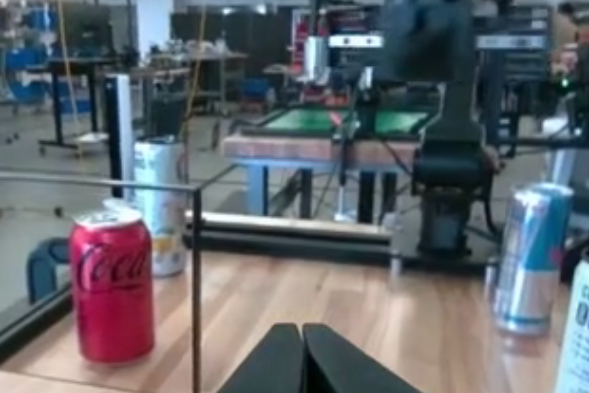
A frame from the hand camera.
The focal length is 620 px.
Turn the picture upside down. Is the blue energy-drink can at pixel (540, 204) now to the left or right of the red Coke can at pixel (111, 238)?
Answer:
Left.
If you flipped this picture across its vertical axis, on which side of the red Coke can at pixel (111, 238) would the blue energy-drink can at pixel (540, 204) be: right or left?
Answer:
Left.
